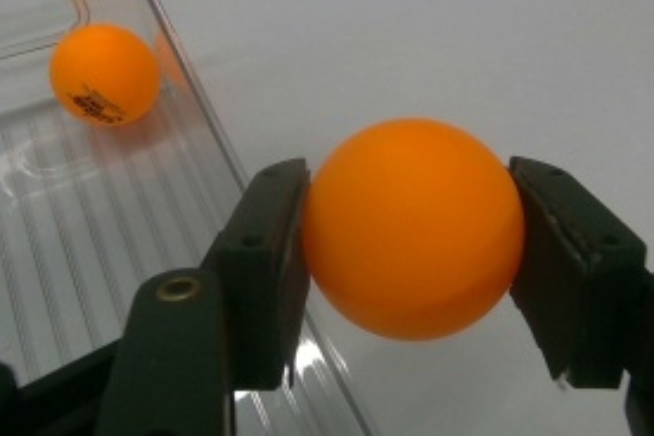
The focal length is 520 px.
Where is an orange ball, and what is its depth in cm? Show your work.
Position in the image: (105, 67)
Edges: (105, 24), (105, 124)
Size in pixels = 124 - 24 = 100 px
Actual size ≈ 3.8 cm
Depth = focal length · actual size / size in pixels = 520 · 3.8 / 100 = 19.8 cm
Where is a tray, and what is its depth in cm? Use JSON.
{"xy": [27, 209], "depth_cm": 19.6}
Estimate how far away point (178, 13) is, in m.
0.26
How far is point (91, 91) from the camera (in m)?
0.19
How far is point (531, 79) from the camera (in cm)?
26.2
